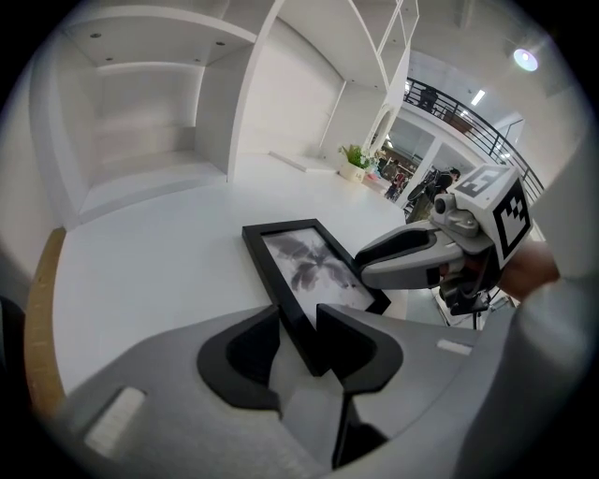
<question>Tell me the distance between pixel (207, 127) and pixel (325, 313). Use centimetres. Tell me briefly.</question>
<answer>Looks like 40.4 centimetres.</answer>
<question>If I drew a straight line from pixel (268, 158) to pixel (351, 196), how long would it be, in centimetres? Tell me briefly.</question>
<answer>Roughly 33.7 centimetres in a straight line.</answer>
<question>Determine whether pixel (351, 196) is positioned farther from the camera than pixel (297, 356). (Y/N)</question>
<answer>Y</answer>
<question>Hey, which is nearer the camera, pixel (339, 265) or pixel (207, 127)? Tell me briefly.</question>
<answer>I'd say pixel (339, 265).</answer>
